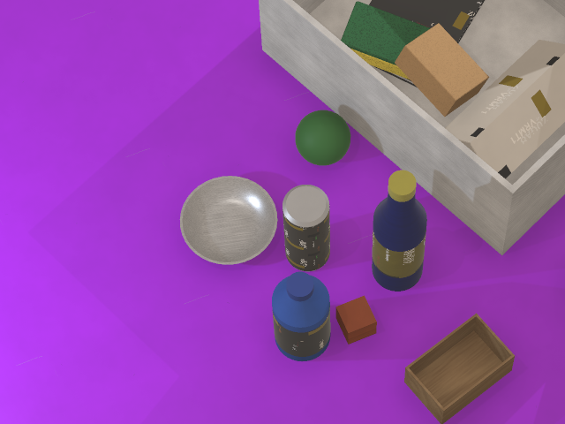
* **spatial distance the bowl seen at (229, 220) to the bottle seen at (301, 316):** 0.22 meters.
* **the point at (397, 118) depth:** 2.34 meters.
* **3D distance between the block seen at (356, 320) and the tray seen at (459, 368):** 0.13 meters.
